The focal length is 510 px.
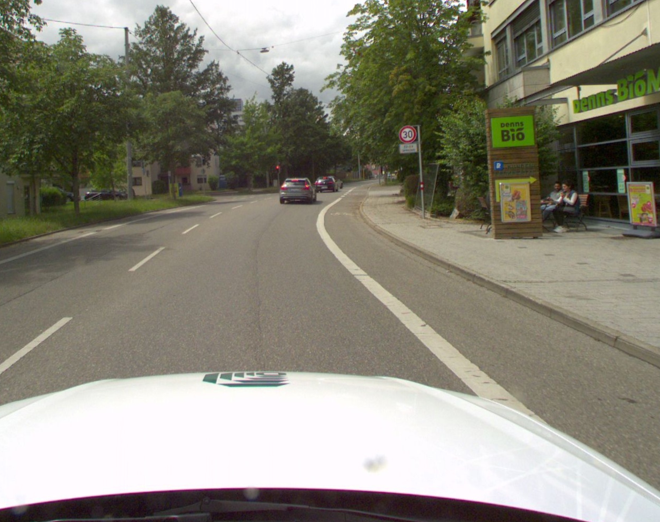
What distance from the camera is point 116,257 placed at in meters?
10.0

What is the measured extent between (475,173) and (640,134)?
4.12 m

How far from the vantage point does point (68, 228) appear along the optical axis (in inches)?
701

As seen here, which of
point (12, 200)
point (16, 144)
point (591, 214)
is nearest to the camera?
point (591, 214)

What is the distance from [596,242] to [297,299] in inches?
300

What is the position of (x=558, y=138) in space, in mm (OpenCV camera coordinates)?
(6428, -3575, 15772)

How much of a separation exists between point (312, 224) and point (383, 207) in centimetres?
852

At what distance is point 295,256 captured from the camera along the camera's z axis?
10.3 m

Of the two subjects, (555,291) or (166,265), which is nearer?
(555,291)

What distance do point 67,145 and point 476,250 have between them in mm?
17104

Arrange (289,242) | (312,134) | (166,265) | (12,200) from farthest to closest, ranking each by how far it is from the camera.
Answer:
(312,134)
(12,200)
(289,242)
(166,265)

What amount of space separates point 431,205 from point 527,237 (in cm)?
664

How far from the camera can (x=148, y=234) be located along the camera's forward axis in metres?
14.4

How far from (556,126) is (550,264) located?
23.9 feet

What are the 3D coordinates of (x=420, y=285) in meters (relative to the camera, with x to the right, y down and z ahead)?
(1.22, 0.30, 7.79)

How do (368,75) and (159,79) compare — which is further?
(159,79)

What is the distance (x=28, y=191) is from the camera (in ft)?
106

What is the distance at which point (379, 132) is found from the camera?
22.6 meters

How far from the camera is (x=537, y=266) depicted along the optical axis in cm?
918

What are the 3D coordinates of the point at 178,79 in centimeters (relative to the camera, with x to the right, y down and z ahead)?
(-1908, -2245, 5983)

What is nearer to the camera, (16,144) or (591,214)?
(591,214)

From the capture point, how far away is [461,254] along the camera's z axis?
34.2ft

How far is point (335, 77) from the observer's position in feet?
66.0
